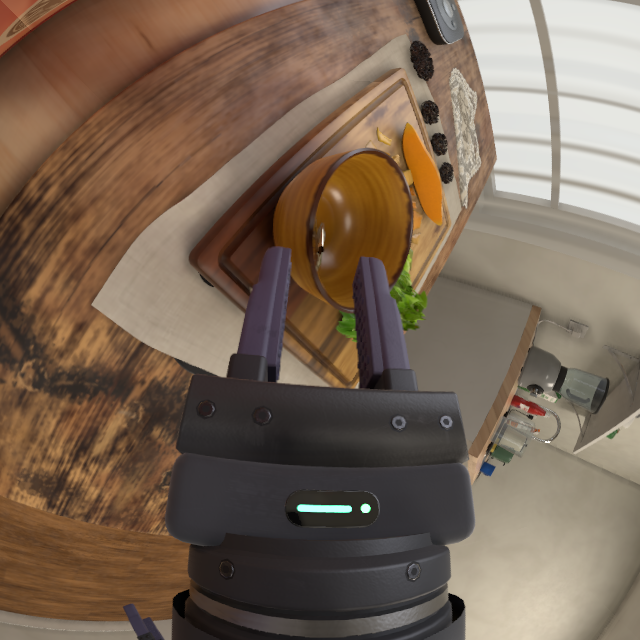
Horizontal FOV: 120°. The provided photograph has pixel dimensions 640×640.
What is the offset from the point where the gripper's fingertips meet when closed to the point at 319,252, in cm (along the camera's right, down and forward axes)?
(-0.2, -0.9, 1.2)

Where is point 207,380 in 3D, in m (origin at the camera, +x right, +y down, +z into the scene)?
(-0.027, 0.014, 0.068)

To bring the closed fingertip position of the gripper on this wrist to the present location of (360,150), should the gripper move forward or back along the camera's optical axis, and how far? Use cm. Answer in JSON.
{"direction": "forward", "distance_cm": 2.9}

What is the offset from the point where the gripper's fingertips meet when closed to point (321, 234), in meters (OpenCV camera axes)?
(-0.001, -0.013, -0.006)

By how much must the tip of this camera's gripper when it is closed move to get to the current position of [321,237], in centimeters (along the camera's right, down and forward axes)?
(-0.1, -1.1, -0.6)

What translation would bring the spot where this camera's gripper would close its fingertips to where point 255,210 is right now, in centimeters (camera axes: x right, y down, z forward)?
(-4.5, -5.1, 6.6)

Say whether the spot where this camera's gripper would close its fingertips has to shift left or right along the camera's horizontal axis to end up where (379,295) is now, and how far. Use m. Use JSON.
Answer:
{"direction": "right", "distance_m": 0.020}

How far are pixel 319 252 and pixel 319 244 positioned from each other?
1.8 centimetres

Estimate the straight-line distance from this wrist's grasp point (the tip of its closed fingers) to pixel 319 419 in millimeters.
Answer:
77

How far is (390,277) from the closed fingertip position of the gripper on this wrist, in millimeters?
113

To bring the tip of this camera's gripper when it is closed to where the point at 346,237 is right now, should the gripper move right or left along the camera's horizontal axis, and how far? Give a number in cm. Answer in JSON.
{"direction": "right", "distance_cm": 2.1}

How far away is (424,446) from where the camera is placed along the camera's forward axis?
64 mm

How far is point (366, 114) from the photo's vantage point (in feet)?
0.77

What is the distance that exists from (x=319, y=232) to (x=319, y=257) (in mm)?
11

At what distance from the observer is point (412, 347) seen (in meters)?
1.15

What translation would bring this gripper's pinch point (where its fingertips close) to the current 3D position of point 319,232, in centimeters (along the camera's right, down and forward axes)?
(-0.2, -1.4, -0.3)

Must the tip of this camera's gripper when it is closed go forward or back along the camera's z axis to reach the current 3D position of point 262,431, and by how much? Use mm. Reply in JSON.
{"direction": "back", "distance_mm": 66}

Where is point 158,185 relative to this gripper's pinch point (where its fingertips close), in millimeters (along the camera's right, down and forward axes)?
(-102, -61, 31)

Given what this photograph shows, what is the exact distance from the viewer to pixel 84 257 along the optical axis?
14.0cm

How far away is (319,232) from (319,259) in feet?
0.04
